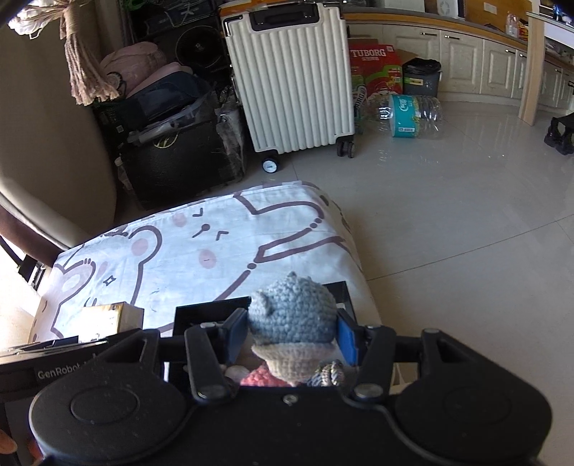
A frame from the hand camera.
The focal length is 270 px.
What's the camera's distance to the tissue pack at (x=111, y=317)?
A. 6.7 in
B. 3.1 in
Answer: A
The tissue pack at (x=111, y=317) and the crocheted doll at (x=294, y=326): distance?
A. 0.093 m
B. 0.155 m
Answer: B
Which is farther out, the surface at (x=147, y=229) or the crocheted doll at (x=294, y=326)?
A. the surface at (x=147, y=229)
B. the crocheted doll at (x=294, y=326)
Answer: A
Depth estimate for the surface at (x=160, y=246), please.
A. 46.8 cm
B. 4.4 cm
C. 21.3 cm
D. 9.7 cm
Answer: A
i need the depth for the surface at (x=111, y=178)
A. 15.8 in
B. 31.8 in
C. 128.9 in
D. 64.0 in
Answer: B
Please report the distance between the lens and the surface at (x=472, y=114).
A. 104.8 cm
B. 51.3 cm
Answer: A
